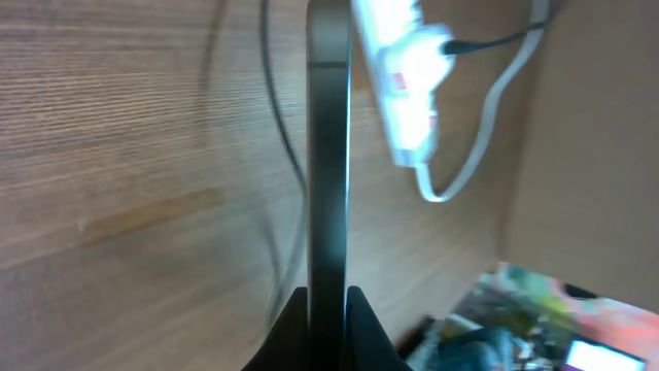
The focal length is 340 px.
Where along the depth axis is the phone at <330, 155>, counting from the camera?
A. 3.4 cm B. 6.3 cm

B

Where along the depth axis is the surface at <545, 166>, counting from the camera?
A. 73.9 cm B. 39.0 cm

A

Where along the depth axis is the surface at <87, 171>, counting from the camera?
A. 17.8 cm B. 10.1 cm

A

